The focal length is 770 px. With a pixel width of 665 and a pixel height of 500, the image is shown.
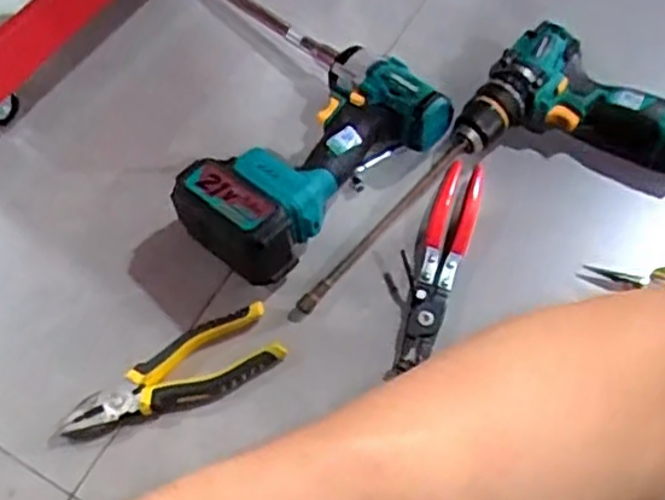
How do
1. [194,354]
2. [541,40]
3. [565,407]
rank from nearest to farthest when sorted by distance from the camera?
1. [565,407]
2. [541,40]
3. [194,354]

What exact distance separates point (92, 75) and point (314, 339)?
0.313 m

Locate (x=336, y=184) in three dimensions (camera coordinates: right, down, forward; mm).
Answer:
(3, -54, 638)

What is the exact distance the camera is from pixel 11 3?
663mm

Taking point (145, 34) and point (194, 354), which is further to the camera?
point (145, 34)

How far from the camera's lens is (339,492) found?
0.659 ft

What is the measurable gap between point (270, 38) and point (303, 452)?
0.556m

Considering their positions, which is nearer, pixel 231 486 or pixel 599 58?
pixel 231 486

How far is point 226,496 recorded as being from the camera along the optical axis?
0.189 m

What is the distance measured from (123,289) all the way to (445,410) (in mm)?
490

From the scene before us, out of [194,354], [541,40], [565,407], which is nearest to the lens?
[565,407]

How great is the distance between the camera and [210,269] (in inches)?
25.40

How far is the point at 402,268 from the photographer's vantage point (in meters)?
0.636

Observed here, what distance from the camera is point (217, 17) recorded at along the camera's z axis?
2.416ft

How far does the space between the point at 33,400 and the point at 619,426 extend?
1.716 feet

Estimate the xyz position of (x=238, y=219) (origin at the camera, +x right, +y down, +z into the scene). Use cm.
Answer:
(-7.2, -2.4, 59.0)

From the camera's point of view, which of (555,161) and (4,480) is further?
(555,161)

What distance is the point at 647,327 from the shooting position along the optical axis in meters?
0.248

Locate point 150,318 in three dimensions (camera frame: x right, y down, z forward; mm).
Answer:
(-155, 58, 653)

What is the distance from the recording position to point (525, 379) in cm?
23.6

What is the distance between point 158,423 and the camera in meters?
0.610

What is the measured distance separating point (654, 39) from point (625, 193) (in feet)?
0.433

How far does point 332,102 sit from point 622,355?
1.471ft
